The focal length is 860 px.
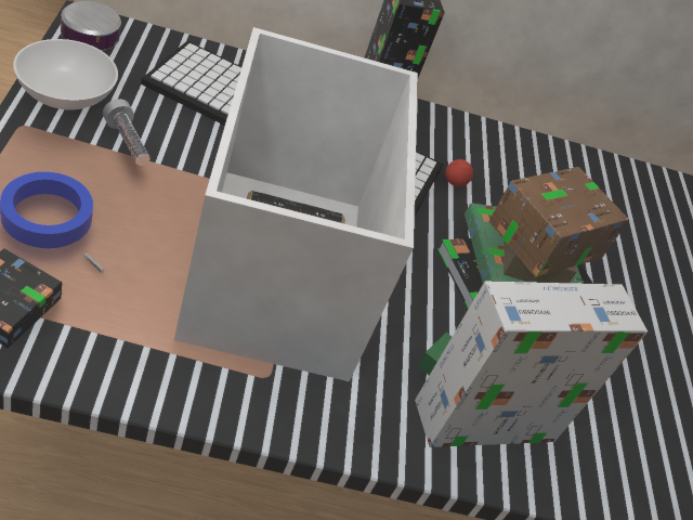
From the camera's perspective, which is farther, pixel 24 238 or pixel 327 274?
pixel 24 238

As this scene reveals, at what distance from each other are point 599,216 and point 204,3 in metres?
0.73

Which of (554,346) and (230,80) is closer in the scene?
(554,346)

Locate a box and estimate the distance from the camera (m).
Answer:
(526, 362), 0.837 m

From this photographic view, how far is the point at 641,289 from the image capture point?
1.21 m

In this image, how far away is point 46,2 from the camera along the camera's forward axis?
8.856 feet

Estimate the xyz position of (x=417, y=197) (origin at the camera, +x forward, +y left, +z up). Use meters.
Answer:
(1.193, -0.098, 0.086)

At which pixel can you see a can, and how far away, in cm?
(91, 24), 122.5 cm

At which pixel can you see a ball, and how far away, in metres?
(459,172), 1.228 metres

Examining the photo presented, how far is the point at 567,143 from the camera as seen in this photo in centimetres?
141.9

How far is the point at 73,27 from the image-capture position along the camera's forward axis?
1.21 meters

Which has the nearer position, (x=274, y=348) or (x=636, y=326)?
(x=636, y=326)

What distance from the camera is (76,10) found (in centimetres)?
123.9

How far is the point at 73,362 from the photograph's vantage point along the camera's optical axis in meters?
0.88

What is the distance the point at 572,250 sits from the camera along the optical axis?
1.03 m

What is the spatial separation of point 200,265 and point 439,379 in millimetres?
279

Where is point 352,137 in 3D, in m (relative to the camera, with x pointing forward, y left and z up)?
(1.082, -0.007, 0.155)

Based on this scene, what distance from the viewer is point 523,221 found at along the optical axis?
1037 millimetres

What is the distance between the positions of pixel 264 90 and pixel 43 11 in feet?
6.31

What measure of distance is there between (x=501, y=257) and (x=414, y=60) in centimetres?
34.0
